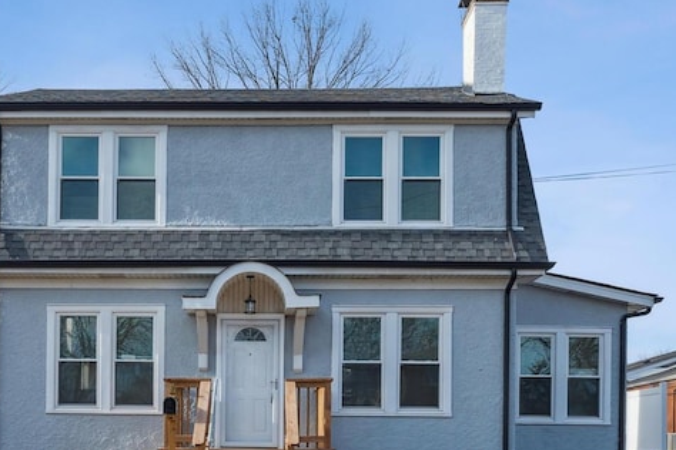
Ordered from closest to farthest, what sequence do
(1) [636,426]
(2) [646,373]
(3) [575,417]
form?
1. (3) [575,417]
2. (1) [636,426]
3. (2) [646,373]

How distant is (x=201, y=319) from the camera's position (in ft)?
47.6

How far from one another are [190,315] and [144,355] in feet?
3.00

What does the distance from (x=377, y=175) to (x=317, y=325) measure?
2.44m

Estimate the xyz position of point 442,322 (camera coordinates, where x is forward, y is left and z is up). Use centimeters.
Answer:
(1494, -154, -144)

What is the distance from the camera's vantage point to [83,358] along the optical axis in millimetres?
14886

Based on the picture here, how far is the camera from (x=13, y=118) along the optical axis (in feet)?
49.7

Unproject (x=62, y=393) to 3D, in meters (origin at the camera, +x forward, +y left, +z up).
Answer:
(14.78, 4.07, -2.49)

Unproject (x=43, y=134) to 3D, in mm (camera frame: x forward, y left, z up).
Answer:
(15312, 4473, 1377)

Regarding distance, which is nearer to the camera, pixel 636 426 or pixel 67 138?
pixel 67 138

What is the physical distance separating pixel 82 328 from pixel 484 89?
731cm

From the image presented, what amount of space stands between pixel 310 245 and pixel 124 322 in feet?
9.84

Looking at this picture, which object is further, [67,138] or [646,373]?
[646,373]

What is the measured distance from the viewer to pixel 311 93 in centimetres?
1686

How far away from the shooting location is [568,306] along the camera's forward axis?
1704 cm

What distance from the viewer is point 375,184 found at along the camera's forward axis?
1535 centimetres

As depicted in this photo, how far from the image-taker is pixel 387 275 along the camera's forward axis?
14.8m

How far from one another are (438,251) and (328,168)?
2079 millimetres

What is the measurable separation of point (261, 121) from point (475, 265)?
3.86 metres

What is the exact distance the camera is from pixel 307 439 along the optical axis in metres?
13.6

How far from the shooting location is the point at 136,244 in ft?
48.9

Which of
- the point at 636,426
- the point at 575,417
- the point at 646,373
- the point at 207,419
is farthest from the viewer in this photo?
the point at 646,373

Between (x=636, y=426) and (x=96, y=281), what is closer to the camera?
(x=96, y=281)
